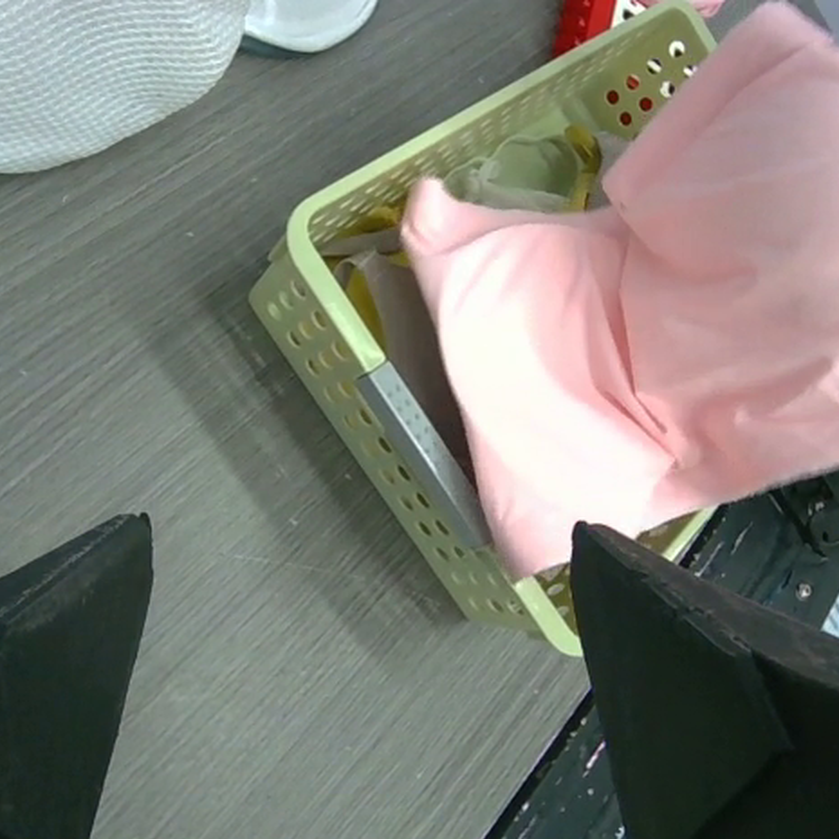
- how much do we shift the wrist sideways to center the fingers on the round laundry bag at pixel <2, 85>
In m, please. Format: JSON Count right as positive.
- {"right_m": -0.123}
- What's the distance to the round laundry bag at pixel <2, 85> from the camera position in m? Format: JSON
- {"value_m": 0.263}
